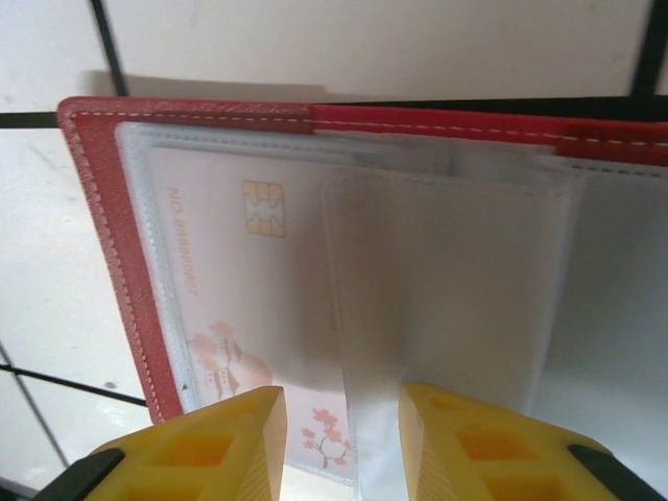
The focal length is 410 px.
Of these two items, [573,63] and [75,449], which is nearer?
[573,63]

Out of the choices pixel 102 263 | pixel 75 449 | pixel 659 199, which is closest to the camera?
pixel 659 199

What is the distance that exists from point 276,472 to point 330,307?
0.035m

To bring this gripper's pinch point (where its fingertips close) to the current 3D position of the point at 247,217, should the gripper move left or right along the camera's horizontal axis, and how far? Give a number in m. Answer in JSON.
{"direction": "left", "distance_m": 0.020}

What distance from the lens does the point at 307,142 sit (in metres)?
0.077

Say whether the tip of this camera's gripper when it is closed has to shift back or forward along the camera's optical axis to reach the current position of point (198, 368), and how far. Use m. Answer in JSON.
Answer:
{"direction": "forward", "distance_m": 0.025}

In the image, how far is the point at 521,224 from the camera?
7.0cm

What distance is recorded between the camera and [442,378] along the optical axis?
0.088m

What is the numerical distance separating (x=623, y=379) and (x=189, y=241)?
94 millimetres

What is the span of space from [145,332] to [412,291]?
0.268ft

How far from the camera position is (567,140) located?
64 mm

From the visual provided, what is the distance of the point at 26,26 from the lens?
0.092 meters

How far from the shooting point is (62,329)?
5.69 inches

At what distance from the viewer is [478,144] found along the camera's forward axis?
0.068 metres

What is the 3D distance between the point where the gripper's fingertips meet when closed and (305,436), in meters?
0.029

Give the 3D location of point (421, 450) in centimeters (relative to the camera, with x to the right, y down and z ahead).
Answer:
(1.5, 3.4, 7.2)

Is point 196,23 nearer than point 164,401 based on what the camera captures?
Yes

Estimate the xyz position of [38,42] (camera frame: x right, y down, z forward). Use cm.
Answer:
(-6.7, -4.8, 9.2)

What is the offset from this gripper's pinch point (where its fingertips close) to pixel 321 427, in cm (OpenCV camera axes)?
(-0.5, 1.2, 1.7)

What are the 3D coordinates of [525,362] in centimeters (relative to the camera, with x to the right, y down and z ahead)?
(3.8, 2.1, 8.1)

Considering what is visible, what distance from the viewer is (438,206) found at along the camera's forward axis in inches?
2.88

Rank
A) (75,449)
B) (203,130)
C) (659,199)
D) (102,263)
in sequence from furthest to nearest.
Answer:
(75,449), (102,263), (203,130), (659,199)

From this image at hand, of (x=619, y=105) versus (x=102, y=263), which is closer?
(x=619, y=105)

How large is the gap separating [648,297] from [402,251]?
42mm

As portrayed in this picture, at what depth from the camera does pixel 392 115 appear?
7.1 cm

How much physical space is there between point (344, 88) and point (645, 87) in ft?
0.156

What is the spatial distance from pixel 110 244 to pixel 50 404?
114mm
